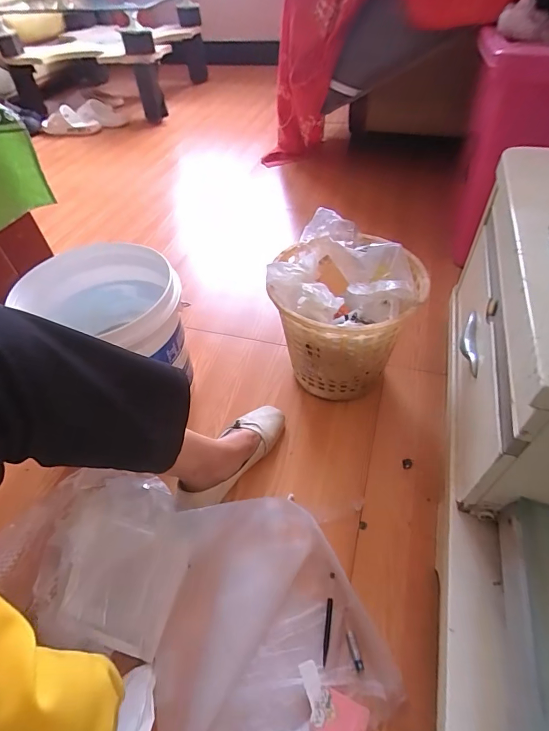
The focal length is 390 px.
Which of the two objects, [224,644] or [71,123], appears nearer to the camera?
[224,644]

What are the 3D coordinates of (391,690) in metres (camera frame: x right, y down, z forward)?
(0.139, 0.388, 0.465)

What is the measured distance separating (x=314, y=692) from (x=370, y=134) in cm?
163.6

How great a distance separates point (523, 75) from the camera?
2.369ft

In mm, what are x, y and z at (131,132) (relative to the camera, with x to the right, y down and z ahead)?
(-672, -1100, 1834)

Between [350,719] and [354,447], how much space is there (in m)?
0.376

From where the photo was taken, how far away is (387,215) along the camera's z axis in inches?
52.05

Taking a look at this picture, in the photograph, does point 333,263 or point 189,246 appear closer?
point 333,263

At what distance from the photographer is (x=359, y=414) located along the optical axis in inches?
29.62

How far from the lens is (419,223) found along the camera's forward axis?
127.0 centimetres

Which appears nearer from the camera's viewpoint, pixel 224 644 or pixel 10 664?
pixel 10 664

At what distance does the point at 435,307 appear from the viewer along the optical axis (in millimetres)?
1033

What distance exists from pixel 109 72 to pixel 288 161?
4.880 ft

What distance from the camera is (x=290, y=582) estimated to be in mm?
557

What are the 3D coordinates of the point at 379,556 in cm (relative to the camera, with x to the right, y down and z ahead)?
(16.3, 29.7, 60.5)

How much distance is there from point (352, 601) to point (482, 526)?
0.655 feet

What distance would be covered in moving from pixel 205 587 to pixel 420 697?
0.304m

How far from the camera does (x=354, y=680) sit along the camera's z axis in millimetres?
486

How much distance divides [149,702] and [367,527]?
369 mm

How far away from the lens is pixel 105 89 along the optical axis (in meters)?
2.135

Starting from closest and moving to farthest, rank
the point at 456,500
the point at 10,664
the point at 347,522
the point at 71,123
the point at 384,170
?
the point at 10,664
the point at 456,500
the point at 347,522
the point at 384,170
the point at 71,123

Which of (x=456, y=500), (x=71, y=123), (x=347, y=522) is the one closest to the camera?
(x=456, y=500)

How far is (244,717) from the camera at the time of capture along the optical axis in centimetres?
46.8
